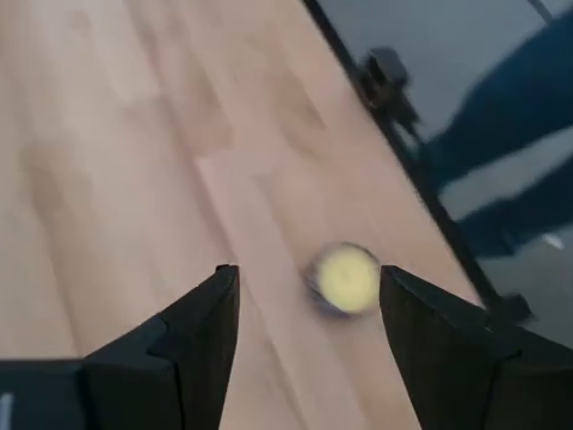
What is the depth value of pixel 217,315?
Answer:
Maybe 7.8 centimeters.
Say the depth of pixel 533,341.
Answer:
Roughly 6.6 centimeters from the viewpoint.
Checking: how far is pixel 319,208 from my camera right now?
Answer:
It's roughly 37.1 centimeters from the lens.
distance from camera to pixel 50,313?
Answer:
29.1 centimeters from the camera.
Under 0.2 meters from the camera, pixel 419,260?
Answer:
no
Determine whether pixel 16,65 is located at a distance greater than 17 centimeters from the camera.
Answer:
yes
